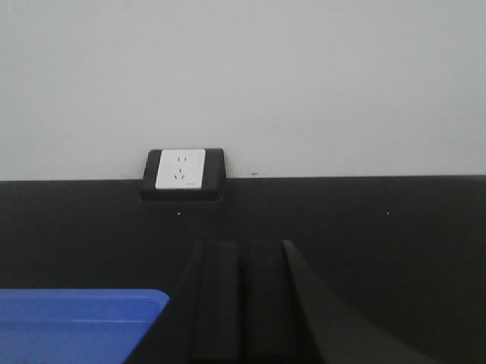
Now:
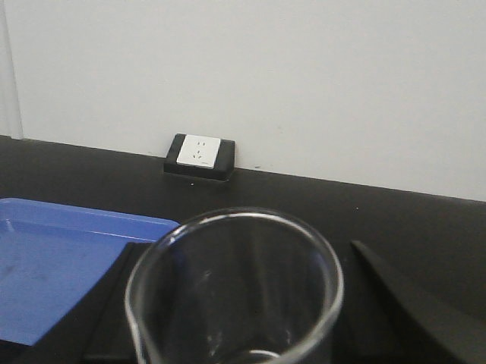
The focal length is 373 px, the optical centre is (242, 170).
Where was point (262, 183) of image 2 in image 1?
[264, 196]
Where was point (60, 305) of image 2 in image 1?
out of view
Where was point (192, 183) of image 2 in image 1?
[179, 212]
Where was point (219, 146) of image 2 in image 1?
[204, 159]
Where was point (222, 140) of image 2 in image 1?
[207, 150]
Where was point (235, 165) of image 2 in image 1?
[228, 176]
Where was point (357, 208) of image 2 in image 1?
[389, 214]
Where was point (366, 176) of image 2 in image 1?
[388, 165]
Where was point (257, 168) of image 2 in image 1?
[254, 175]
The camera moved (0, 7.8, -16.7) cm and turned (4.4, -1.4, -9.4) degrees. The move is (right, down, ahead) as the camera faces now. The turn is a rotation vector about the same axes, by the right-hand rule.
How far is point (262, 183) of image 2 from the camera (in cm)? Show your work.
Match in image 1: (264, 196)
Lens distortion: small
Without the rotation = (264, 196) rotated by (-4.4, 1.4, 9.4) degrees = (266, 229)
Parallax in y = 229 - 183 = 46 px
Pixels from centre = 229 - 170 = 59 px
Depth = (focal length * move down - pixels from centre * move ahead) / parallax = (373 * 7.8 - 59 * (-16.7)) / 46 = (2909.4 - (-985.3)) / 46 = 3894.7 / 46 = 84.7 cm
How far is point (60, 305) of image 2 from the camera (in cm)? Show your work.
Match in image 1: out of view, so can't triangulate
Depth by eye: about 45.6 cm
